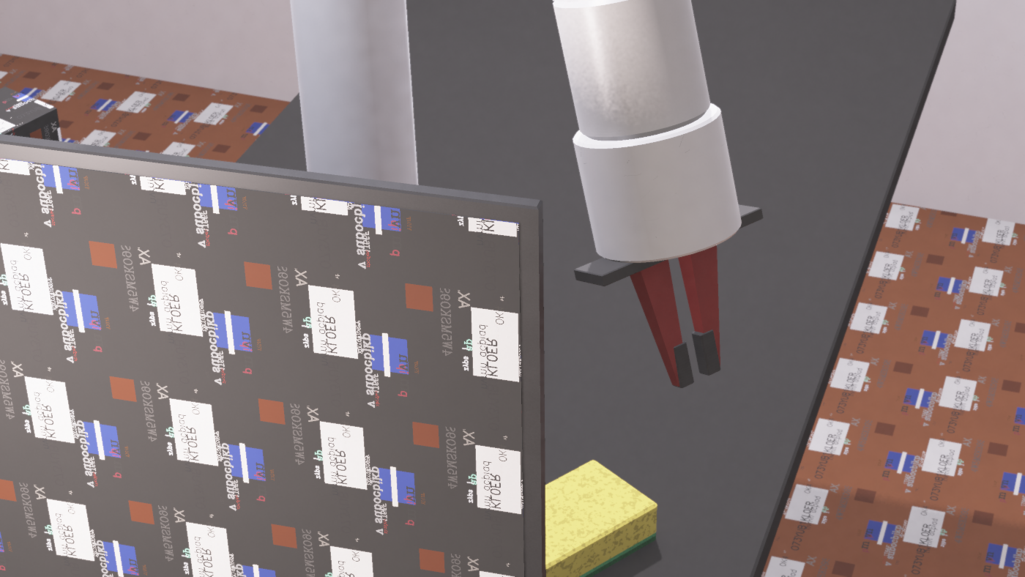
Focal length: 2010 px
Query: Looking at this photo, what's the depth of the sponge at 594,521?
A) 0.74 metres
B) 2.67 metres
C) 1.40 metres
D) 5.07 metres
Result: C)
Query: need distance the sponge at 594,521 to the spot at 220,436
A) 0.71 metres
B) 0.46 metres
Result: B)
Query: At what distance from the camera does the spot at 220,436 appear?
A) 0.51 metres
B) 1.00 metres
C) 1.97 metres
Result: B)
